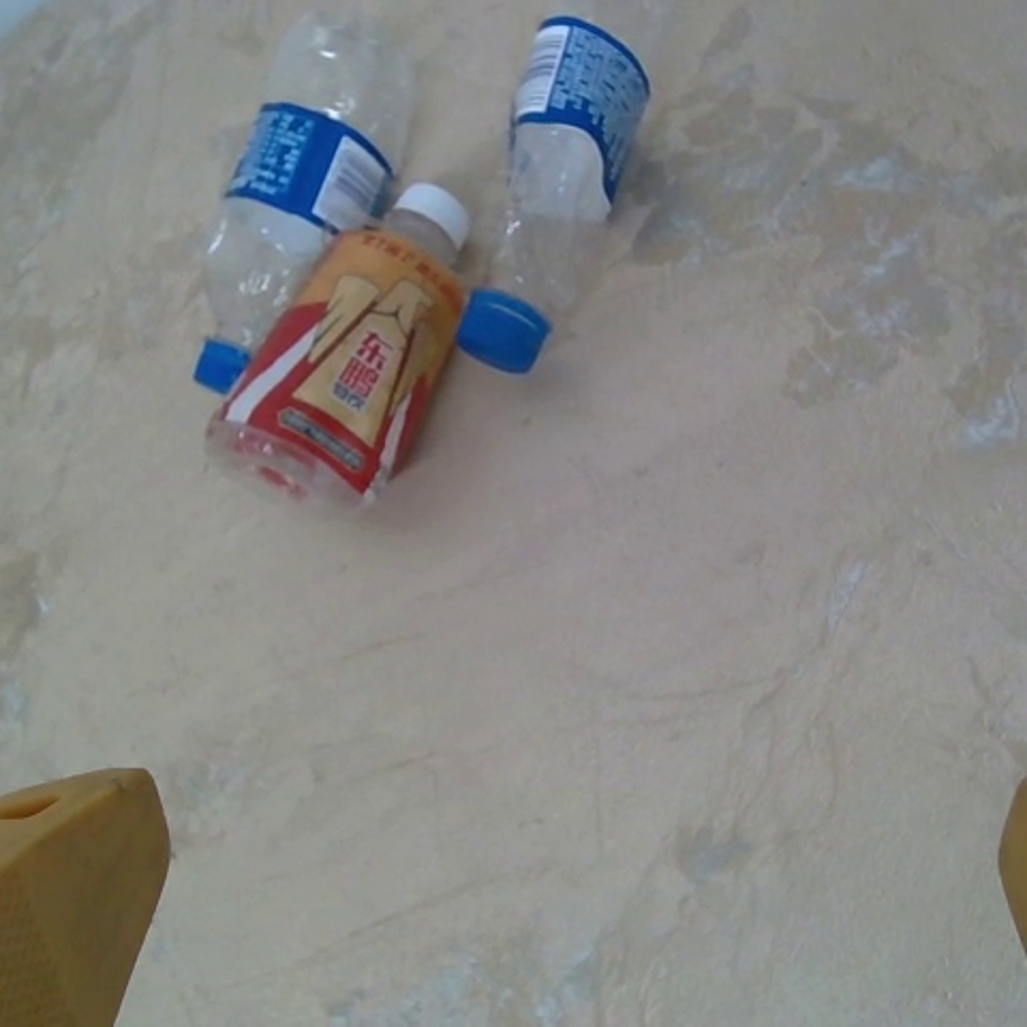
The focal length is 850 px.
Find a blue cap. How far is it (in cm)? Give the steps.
Pixel: (503, 330)
Edges: (465, 313), (540, 350)
Span in the image = sqrt((540 - 465)**2 + (350 - 313)**2) = 84 px
Actual span ~ 2.9 cm
Distance = focal length * actual span / span in the image = 850 * 2.9 / 84 = 29.3 cm
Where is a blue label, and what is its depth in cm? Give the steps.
Pixel: (309, 165)
Edges: (300, 216), (333, 121)
Span in the image = sqrt((333 - 300)**2 + (216 - 121)**2) = 101 px
Actual span ~ 3.9 cm
Distance = focal length * actual span / span in the image = 850 * 3.9 / 101 = 32.8 cm
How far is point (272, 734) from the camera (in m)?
0.320
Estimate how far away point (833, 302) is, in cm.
29.3
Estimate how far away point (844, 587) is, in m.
0.267
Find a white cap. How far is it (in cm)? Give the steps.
Pixel: (437, 204)
Edges: (406, 190), (469, 231)
Span in the image = sqrt((469 - 406)**2 + (231 - 190)**2) = 75 px
Actual span ~ 2.8 cm
Distance = focal length * actual span / span in the image = 850 * 2.8 / 75 = 31.7 cm
